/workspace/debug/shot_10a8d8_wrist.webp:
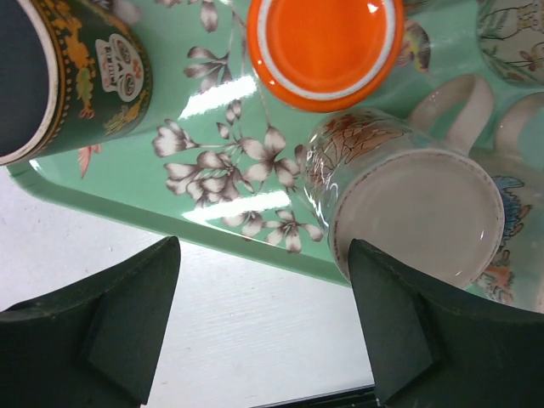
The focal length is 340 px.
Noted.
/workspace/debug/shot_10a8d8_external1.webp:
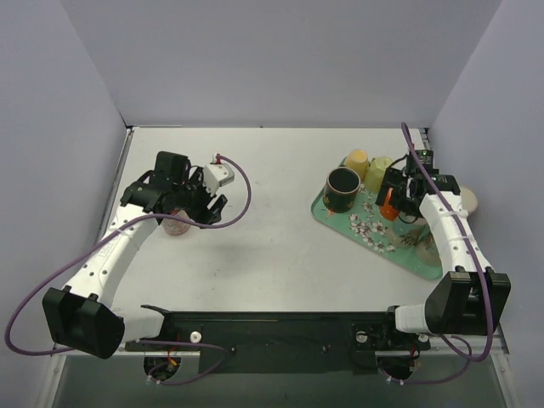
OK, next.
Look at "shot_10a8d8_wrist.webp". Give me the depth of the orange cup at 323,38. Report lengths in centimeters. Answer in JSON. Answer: {"value_cm": 17.2}
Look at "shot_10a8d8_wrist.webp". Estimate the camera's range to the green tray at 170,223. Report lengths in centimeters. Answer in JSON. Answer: {"value_cm": 29.8}
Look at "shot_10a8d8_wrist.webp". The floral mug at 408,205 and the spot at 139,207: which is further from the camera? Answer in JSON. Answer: {"value": "spot at 139,207"}
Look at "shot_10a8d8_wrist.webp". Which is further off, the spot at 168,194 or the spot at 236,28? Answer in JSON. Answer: {"value": "spot at 168,194"}
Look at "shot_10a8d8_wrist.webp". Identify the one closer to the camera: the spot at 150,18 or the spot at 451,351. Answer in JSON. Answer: {"value": "spot at 451,351"}
